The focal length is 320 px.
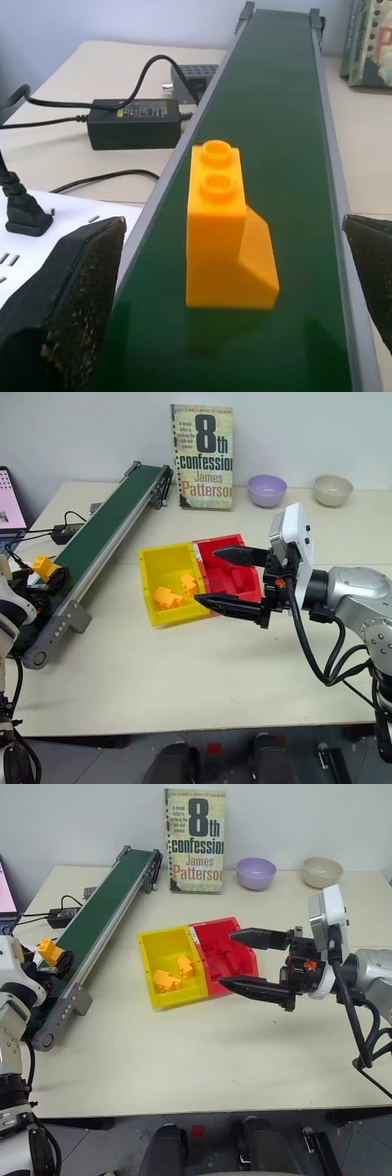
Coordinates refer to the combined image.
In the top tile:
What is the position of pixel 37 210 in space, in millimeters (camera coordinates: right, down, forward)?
(-97, 9, 200)

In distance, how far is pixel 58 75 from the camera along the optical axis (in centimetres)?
47.4

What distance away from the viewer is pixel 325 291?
0.118 m

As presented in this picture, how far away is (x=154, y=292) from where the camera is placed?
11.8 centimetres

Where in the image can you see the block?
[227, 230]

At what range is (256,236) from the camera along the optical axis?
11.3 centimetres

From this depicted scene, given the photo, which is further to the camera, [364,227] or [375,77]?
[375,77]

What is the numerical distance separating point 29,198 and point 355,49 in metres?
0.451

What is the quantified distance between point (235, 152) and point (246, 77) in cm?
20.4

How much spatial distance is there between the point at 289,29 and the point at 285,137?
0.283m

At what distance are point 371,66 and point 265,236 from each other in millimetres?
414

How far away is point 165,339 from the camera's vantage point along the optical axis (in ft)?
0.346

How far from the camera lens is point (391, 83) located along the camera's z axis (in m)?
0.423

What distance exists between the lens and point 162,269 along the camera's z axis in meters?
0.126

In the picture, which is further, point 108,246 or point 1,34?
point 1,34

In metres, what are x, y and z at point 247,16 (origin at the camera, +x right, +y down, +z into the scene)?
(0.072, -0.250, 0.443)

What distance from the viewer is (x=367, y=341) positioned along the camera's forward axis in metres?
0.104

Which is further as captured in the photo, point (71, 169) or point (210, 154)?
point (71, 169)
